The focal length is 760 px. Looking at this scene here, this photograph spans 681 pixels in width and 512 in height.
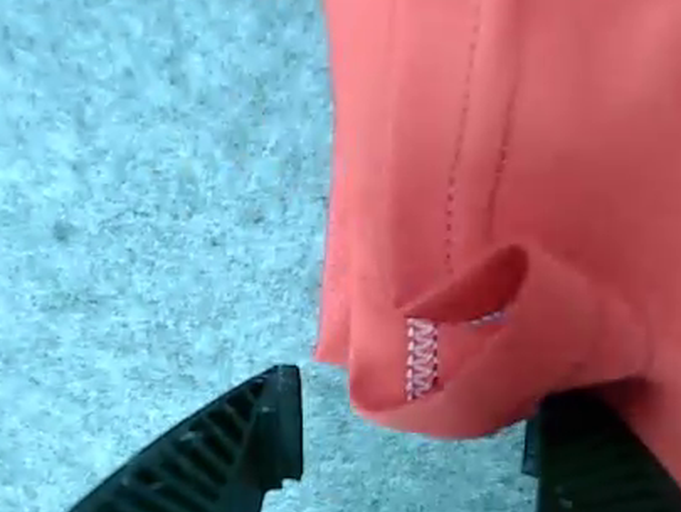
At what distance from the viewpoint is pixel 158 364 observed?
15.5cm

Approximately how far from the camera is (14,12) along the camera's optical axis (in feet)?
0.40

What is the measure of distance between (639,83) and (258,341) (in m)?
0.08

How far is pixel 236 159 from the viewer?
0.13m

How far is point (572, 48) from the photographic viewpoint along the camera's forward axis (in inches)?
4.47

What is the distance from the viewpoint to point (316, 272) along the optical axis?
14.4 centimetres

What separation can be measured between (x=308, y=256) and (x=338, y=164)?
0.02 metres

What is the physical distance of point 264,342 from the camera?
15.2 cm

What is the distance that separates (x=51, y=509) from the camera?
0.17 m

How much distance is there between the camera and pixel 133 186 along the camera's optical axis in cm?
13.7

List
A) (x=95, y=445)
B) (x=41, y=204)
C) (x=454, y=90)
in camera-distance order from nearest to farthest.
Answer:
(x=454, y=90)
(x=41, y=204)
(x=95, y=445)

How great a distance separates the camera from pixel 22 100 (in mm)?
129

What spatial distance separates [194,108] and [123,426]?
73 millimetres

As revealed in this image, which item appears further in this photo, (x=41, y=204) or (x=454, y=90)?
(x=41, y=204)

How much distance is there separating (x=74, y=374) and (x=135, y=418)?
0.02 meters

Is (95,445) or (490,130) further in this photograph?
(95,445)

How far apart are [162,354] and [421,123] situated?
2.84 inches

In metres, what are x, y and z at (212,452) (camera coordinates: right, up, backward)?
(-0.018, -0.027, -0.107)

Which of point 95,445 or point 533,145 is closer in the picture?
point 533,145

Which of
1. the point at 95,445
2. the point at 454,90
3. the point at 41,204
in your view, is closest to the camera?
the point at 454,90

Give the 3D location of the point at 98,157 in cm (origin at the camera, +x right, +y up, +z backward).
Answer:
(-4.2, 1.7, -13.4)

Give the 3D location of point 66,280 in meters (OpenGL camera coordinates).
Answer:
(-0.052, -0.005, -0.145)

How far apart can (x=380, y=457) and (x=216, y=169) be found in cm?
7.3
